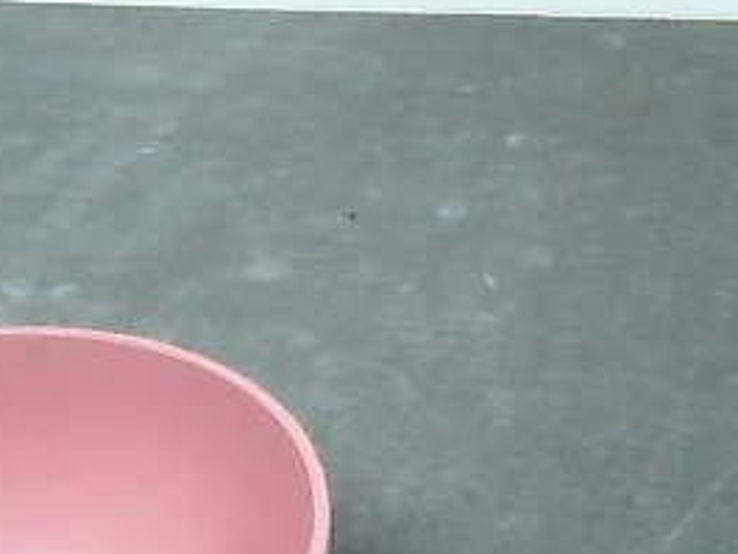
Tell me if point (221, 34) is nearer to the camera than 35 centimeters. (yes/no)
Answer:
no
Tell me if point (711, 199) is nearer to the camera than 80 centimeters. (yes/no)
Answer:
yes
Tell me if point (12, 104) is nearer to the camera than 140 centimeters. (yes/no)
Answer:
yes
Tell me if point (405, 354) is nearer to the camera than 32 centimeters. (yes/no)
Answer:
no
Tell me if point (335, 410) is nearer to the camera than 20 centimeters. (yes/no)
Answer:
no
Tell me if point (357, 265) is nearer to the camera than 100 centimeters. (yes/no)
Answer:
yes
